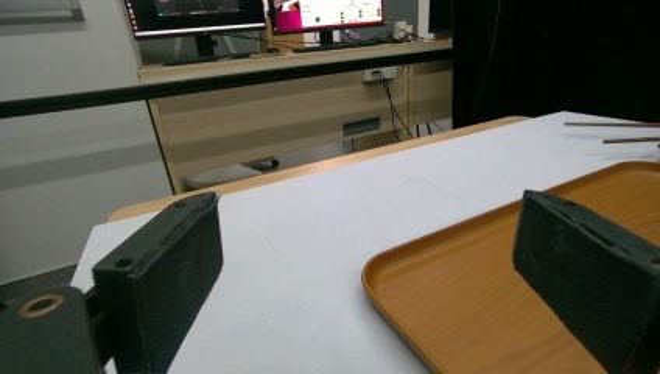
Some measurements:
- Is the large brown tray at <469, 287> or is the spot at <234, 155> the farther one from the camera?
- The spot at <234, 155>.
- What's the distance from my viewpoint to the spot at <498, 332> in cm? Say it as you would aloud.
- Twenty centimetres.
- Tell me if the spot at <337, 19> is nearer to the camera than 300 centimetres. Answer yes or no.
- Yes.
- Depth reading at the spot at <150, 49> in cm? Say it as you would aloud.
- One hundred seventy-nine centimetres.
- For this image, determine the depth of the spot at <226, 131>. I need it in cm. Say it as you would aloud.
- One hundred thirty-nine centimetres.
- From the camera, how far is the spot at <394, 89> in cm? Say it as you would aloud.
- One hundred sixty-one centimetres.
- In this picture, how far from the camera is the spot at <120, 167> in cm? Say it as you would aloud.
- One hundred twenty-four centimetres.
- Estimate the distance that separates the spot at <498, 332> and the large brown tray at <469, 287>. I need it in cm. Say it as you would aloud.
- Four centimetres.
